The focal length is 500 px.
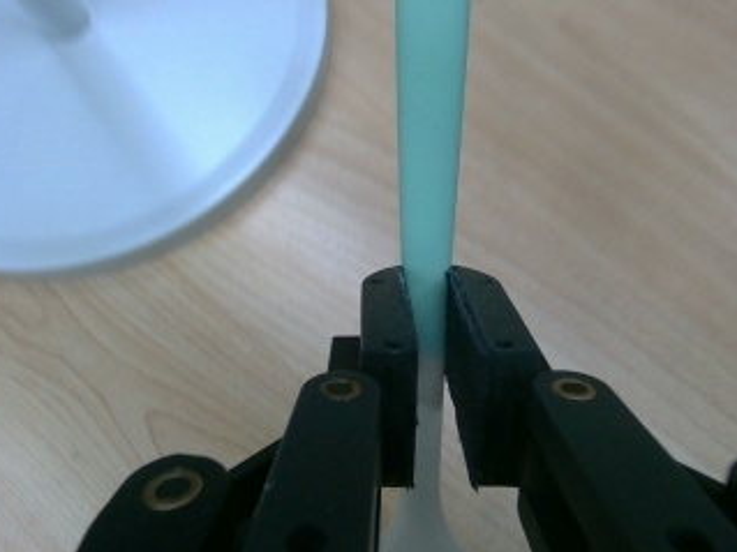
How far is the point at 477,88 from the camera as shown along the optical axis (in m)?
0.206

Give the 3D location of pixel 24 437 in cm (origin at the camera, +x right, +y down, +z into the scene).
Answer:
(-11.9, 5.6, 17.5)

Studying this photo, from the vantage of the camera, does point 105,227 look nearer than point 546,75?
Yes

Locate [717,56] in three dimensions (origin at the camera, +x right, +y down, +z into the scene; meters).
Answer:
(0.147, -0.092, 0.206)

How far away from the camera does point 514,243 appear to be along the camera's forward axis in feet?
0.618

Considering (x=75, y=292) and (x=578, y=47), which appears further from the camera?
(x=578, y=47)

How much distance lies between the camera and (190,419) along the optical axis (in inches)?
6.92

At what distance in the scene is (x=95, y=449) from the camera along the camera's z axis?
174 mm

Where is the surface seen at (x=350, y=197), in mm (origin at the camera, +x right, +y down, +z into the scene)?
(-7, -30, 195)

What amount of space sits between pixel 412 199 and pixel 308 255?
0.105 m

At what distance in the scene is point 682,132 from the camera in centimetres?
19.7

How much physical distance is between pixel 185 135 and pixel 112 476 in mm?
126

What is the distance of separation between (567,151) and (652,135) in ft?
0.117

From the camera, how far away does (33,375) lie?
0.593ft

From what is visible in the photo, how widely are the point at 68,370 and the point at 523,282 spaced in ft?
0.551

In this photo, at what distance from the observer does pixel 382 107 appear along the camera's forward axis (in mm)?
205

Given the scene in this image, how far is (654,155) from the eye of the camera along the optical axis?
195 mm

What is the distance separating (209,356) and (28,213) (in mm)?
86

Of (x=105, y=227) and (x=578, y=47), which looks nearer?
(x=105, y=227)

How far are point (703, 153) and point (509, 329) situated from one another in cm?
16.9

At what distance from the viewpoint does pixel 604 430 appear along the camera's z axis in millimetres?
62
